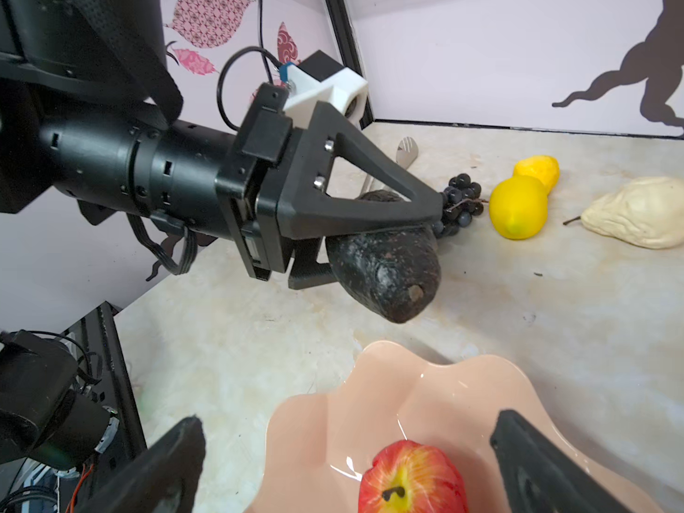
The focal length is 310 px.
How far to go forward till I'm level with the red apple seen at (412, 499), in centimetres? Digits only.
3.9

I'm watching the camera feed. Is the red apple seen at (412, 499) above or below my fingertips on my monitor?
below

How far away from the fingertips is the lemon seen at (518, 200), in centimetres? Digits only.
34.0

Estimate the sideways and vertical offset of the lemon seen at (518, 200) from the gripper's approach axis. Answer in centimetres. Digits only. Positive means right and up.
(19.7, -2.6)

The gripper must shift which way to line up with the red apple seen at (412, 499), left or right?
right

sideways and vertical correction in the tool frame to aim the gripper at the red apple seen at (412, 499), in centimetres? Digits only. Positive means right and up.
(3.9, -11.5)

